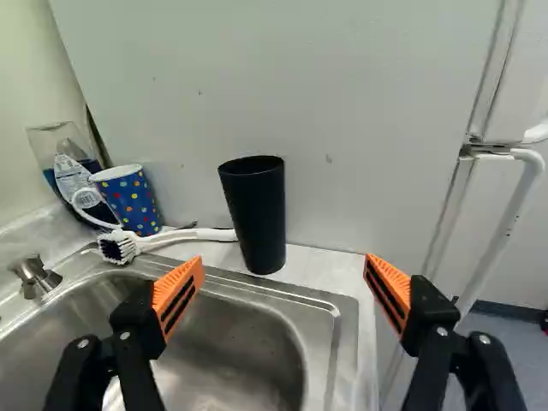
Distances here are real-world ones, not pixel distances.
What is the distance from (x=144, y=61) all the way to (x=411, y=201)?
1.521 ft

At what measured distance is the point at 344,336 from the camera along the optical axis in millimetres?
240

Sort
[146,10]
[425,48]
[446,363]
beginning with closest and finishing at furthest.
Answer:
[446,363]
[425,48]
[146,10]

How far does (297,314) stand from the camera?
0.27 metres

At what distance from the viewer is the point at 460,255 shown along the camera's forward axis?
0.30 meters

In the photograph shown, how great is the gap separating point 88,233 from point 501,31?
735 millimetres

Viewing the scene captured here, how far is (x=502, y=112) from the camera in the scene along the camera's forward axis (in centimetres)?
21.7

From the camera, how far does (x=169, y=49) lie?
0.30 metres

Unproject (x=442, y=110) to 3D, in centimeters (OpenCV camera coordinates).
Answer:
(18.5, -11.8, 23.2)

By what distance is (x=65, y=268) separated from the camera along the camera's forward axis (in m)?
0.38

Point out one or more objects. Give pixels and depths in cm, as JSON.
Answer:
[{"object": "single black cup", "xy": [259, 214], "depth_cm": 27.3}, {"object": "counter", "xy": [318, 268], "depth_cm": 33.4}, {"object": "blue dotted cup", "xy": [137, 204], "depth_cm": 40.6}, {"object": "sink", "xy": [338, 330], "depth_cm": 24.7}]

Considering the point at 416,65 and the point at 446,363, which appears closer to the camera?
the point at 446,363

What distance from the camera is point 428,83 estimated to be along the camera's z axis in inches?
8.86

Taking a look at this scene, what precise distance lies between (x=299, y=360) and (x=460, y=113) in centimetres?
33.6

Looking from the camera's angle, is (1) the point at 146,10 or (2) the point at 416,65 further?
(1) the point at 146,10

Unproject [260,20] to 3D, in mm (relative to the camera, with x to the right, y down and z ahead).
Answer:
(-26, -237, 247)

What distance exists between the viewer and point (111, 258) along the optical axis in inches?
14.46

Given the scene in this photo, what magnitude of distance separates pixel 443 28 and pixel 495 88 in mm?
84
